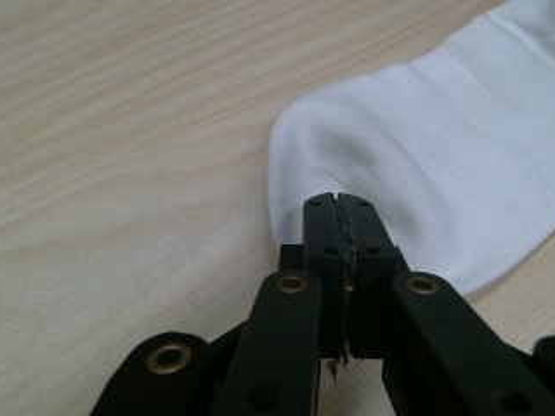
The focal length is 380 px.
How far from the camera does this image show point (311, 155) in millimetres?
110

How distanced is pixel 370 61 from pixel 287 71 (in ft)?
0.113

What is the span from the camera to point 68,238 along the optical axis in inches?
4.38

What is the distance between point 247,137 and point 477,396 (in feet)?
0.337

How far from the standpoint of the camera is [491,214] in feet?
0.385

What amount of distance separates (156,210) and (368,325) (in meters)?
0.072

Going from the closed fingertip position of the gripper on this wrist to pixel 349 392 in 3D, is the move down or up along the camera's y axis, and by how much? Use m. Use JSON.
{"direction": "down", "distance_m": 0.038}

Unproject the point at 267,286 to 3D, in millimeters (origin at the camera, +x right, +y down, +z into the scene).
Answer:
(-2, 14, 68)

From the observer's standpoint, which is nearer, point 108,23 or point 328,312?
point 328,312

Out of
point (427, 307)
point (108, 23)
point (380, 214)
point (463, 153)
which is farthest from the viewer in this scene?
point (108, 23)

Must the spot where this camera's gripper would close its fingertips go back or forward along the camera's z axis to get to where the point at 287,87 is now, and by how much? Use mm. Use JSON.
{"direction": "forward", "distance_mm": 28}

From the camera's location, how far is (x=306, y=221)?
8.7 cm

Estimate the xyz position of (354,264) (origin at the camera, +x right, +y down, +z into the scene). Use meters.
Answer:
(0.016, 0.012, 0.076)

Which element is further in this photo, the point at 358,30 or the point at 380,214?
the point at 358,30

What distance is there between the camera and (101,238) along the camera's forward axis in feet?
0.366

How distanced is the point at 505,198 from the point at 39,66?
0.170 metres

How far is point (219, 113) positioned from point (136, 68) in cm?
3.8

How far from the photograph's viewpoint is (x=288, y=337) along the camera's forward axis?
5.7 centimetres

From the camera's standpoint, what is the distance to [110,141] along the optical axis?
0.127 m

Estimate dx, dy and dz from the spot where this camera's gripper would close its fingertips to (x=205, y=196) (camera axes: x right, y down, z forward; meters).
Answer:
(-0.040, -0.010, 0.007)

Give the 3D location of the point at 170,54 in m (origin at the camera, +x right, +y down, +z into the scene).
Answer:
(-0.040, -0.059, 0.145)

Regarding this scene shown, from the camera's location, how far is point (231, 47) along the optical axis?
148mm

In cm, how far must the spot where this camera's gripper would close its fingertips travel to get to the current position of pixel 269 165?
2.8

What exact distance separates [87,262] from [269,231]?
51mm

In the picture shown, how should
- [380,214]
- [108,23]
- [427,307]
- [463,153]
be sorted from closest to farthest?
[427,307], [380,214], [463,153], [108,23]

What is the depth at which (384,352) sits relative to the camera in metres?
0.075
